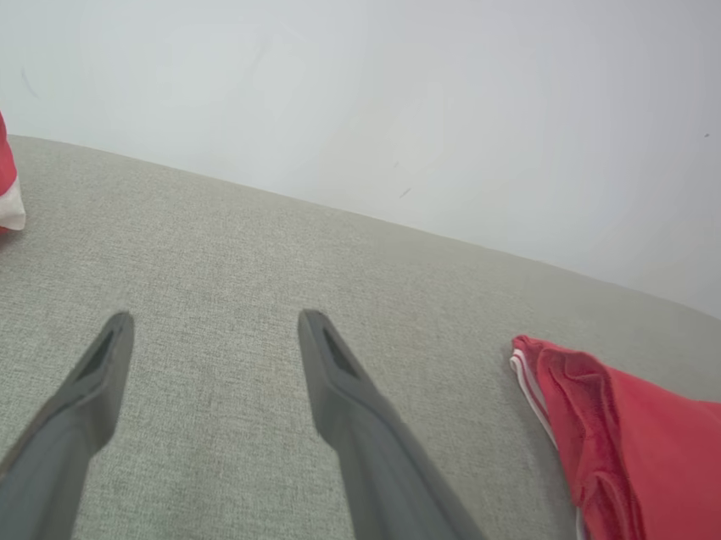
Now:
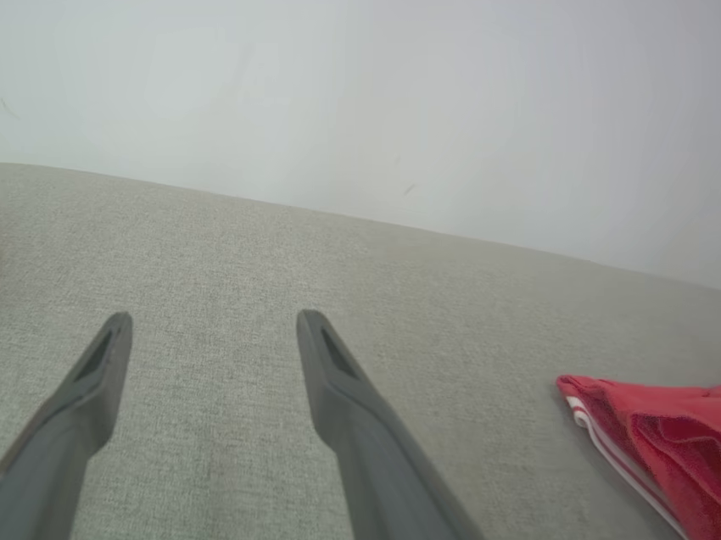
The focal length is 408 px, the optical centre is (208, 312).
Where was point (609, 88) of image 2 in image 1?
[597, 110]
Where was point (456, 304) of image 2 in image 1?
[436, 290]
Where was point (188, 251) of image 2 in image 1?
[198, 225]
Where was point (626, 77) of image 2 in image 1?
[614, 101]
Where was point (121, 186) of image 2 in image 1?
[137, 165]
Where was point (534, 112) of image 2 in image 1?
[526, 128]
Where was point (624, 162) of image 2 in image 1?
[607, 181]
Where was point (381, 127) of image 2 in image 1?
[382, 131]
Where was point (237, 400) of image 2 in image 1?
[237, 348]
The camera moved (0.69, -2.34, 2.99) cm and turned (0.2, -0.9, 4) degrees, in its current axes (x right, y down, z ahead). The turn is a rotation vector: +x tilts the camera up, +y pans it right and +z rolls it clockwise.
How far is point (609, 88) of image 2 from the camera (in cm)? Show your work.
Same point in image 1: (597, 110)
Lens distortion: too large to triangulate
Depth ≈ 48.2 cm
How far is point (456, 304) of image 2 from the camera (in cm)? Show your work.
Same point in image 1: (436, 290)
Lens distortion: small
With the camera's turn undone = (436, 290) rotated by (-0.2, 0.9, -4) degrees = (442, 275)
Shift in y = 275 - 304 = -29 px
Pixels from centre = 275 - 312 = -37 px
Depth = (focal length * move down - pixels from centre * move ahead) / shift = (408 * (-2.34) - (-37) * 2.99) / (-29) = (-954.72 - (-110.63)) / (-29) = -844.09 / (-29) = 29.1 cm
